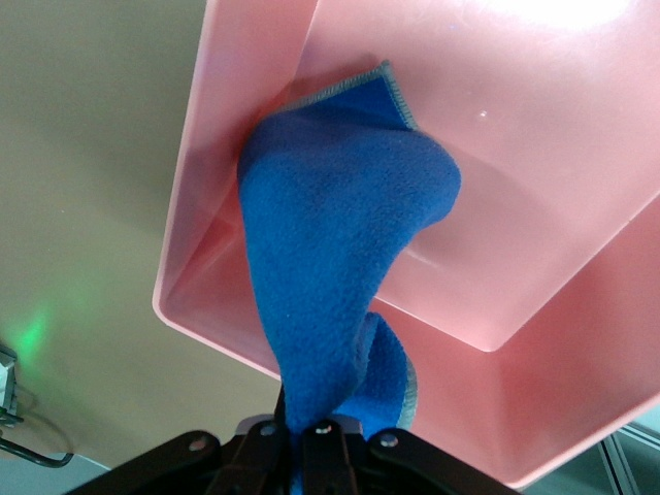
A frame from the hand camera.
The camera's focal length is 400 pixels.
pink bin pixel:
(536, 155)
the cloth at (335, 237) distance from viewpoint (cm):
16
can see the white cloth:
0.
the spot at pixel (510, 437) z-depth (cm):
25
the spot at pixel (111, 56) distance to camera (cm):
26
